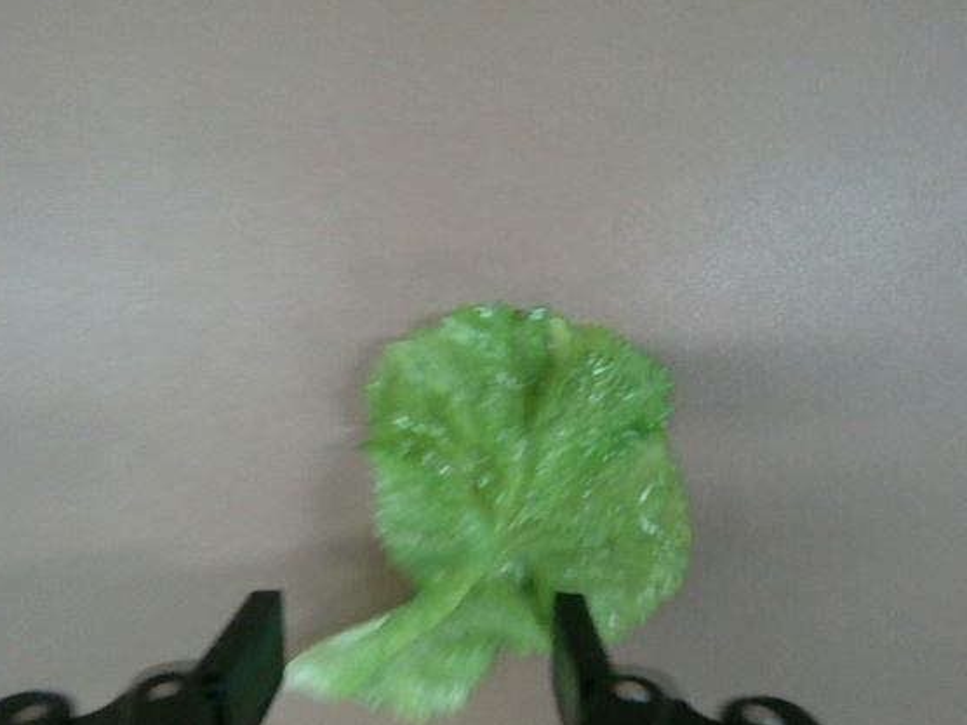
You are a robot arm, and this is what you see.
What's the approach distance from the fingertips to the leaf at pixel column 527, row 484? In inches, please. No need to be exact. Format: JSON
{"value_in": 3}
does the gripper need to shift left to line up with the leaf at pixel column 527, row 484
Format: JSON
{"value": false}
